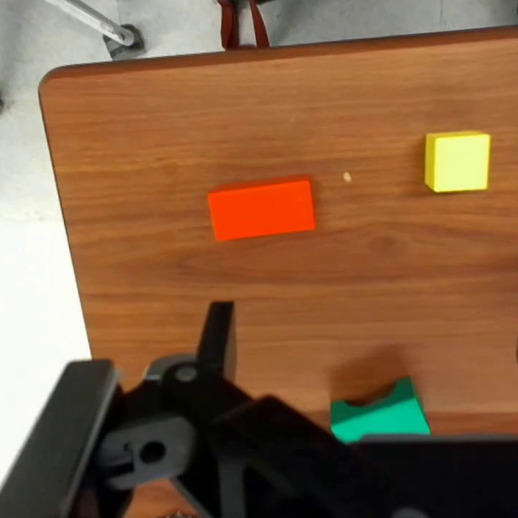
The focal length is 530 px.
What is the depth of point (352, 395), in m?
0.385
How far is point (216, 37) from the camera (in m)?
1.046
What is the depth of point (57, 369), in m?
1.307
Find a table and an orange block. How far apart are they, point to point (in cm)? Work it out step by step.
Table: pixel (263, 108), depth ≈ 32.1 cm
Orange block: pixel (263, 209), depth ≈ 30.1 cm
Offset in the image plane ≈ 6.4 cm
Depth offset = 32.1 - 30.1 = 2.0 cm
Straight-line distance = √(offset in the image plane² + depth offset²) = √(6.4² + 2.0²) = 6.7 cm
